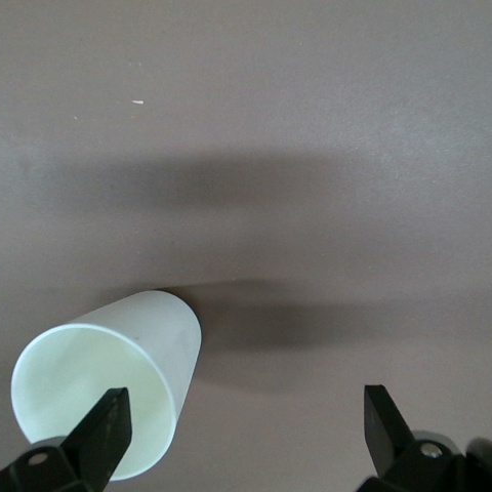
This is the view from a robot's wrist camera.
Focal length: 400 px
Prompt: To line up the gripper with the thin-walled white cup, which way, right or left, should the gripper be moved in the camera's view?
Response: Left.

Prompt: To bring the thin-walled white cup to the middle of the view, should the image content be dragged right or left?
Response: Right.

